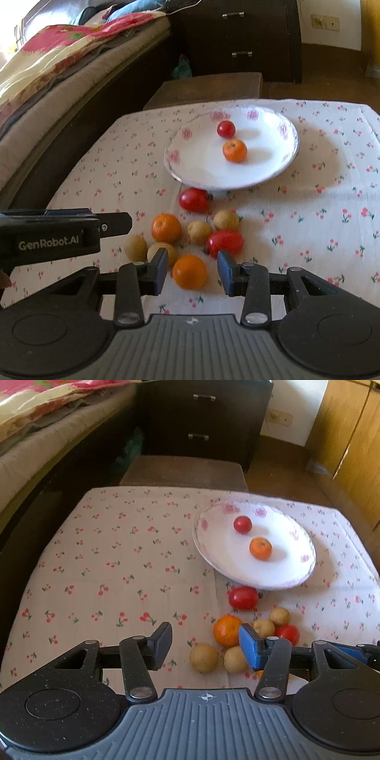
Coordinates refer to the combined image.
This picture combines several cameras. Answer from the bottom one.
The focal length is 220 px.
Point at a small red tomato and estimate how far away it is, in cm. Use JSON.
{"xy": [242, 524], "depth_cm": 32.4}
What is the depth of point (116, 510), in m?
0.347
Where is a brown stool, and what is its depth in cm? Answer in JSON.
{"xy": [184, 471], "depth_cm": 45.6}
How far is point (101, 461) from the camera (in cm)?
49.1
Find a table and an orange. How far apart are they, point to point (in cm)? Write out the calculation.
Table: pixel (105, 555), depth ≈ 28.0 cm
Orange: pixel (260, 548), depth ≈ 29.7 cm
Difference in the image plane ≈ 21.5 cm
Depth difference = 29.7 − 28.0 = 1.7 cm
Distance = √(difference in the image plane² + depth difference²) = √(21.5² + 1.7²) = 21.6 cm
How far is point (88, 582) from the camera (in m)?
0.249
